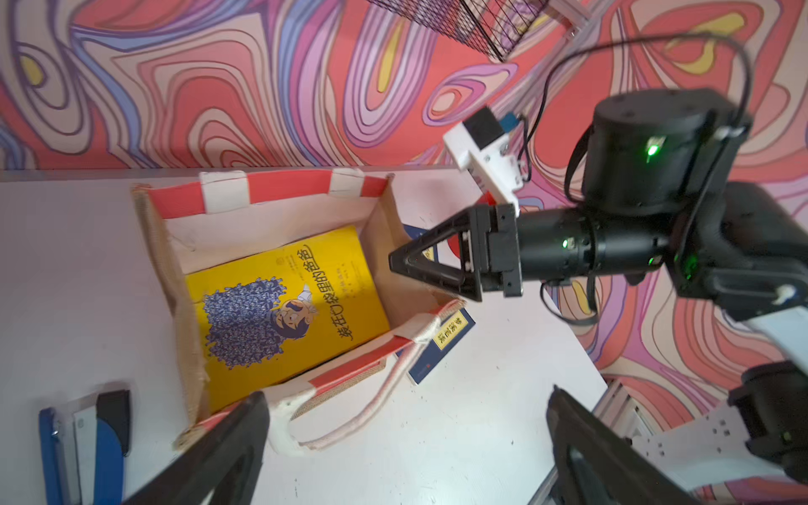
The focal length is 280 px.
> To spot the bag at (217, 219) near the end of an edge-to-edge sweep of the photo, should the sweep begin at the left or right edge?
right
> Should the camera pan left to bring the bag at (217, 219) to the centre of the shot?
yes
